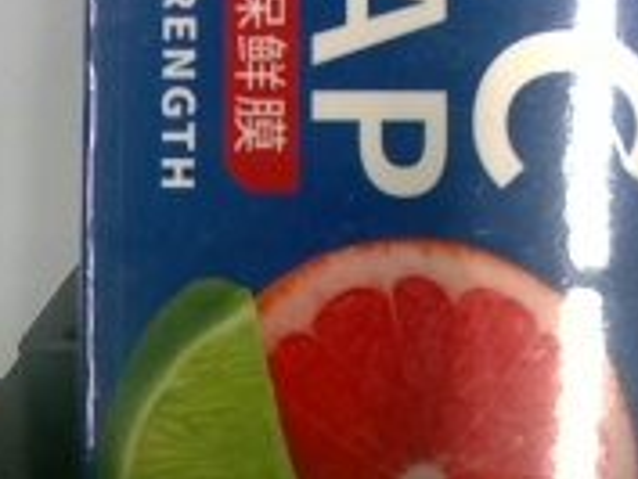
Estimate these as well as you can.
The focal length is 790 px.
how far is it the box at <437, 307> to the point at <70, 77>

23.6 centimetres.

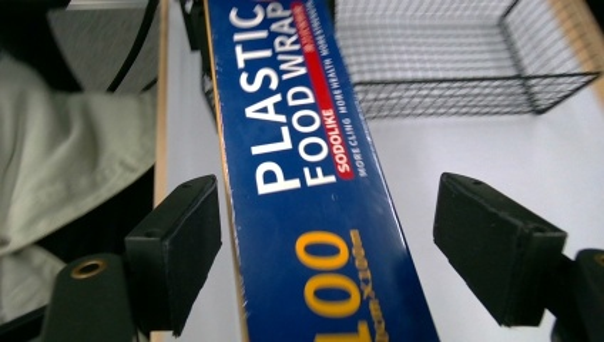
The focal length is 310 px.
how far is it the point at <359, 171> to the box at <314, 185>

1.7 centimetres.

